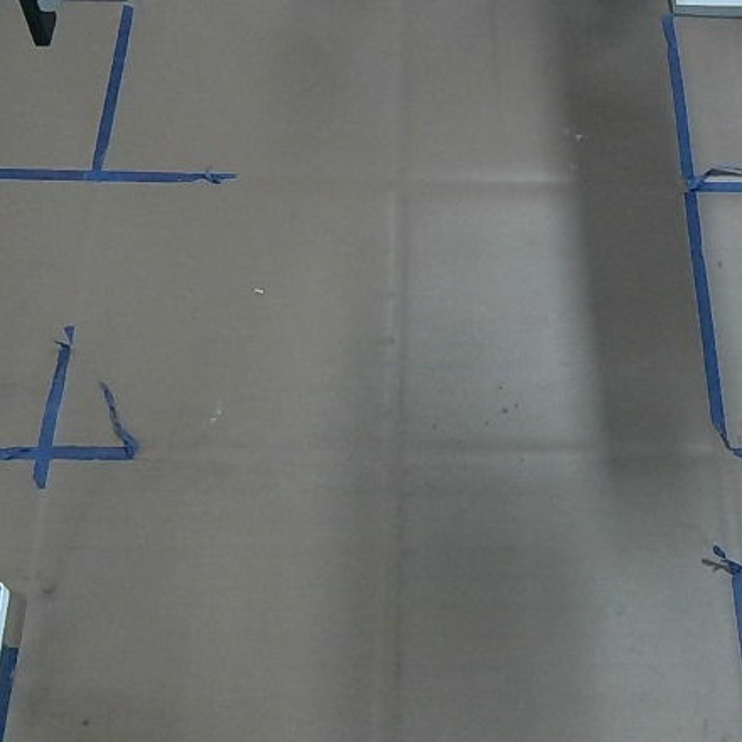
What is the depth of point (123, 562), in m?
0.805
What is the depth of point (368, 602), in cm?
80.1
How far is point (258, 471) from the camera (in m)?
0.840
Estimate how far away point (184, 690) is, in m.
0.767
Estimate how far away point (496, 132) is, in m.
1.002
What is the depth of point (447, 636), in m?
0.793
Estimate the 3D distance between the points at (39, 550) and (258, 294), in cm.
24.1
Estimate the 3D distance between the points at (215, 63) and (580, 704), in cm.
61.3
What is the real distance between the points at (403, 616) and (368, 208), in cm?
33.0
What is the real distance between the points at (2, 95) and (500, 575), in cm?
58.0
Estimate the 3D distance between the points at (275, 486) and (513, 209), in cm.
29.4
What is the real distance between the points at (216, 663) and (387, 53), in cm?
53.1
